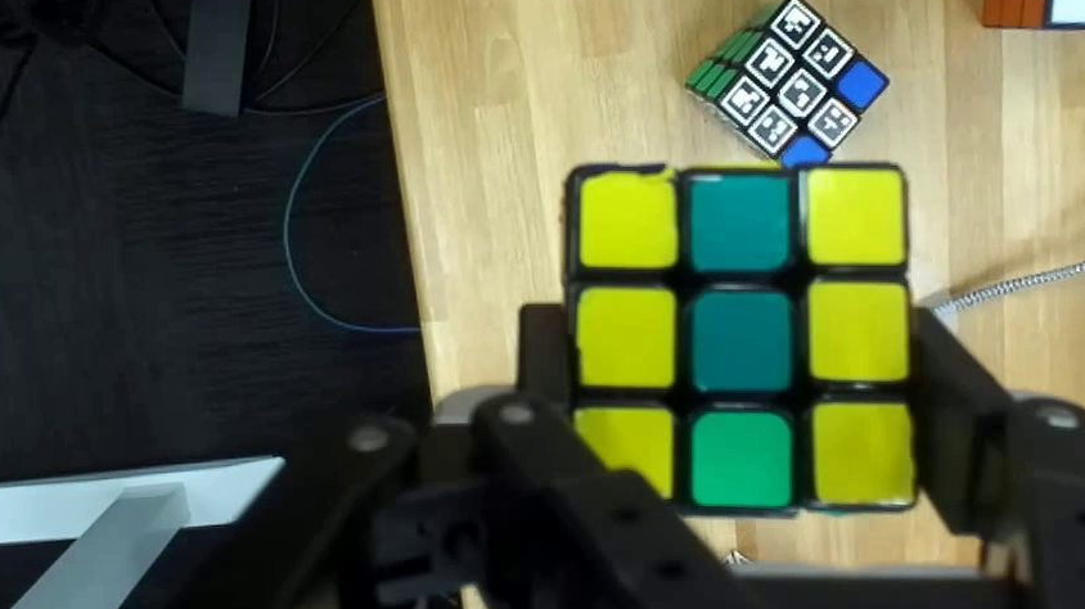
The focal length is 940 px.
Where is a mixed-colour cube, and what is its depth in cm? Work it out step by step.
Position in the image: (734, 262)
Endpoints: (734, 168), (744, 514)
Span in the image = sqrt((744 - 734)^2 + (514 - 168)^2) = 346 px
Physical span ≈ 5.5 cm
Depth = focal length * physical span / span in the image = 940 * 5.5 / 346 = 14.9 cm
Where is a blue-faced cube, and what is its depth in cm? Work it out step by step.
Position in the image: (786, 82)
Endpoints: (742, 135), (838, 34)
Span in the image = sqrt((838 - 742)^2 + (135 - 34)^2) = 139 px
Physical span ≈ 5.6 cm
Depth = focal length * physical span / span in the image = 940 * 5.6 / 139 = 37.9 cm
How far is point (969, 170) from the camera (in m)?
0.458
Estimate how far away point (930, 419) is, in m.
0.146
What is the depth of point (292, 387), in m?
1.291
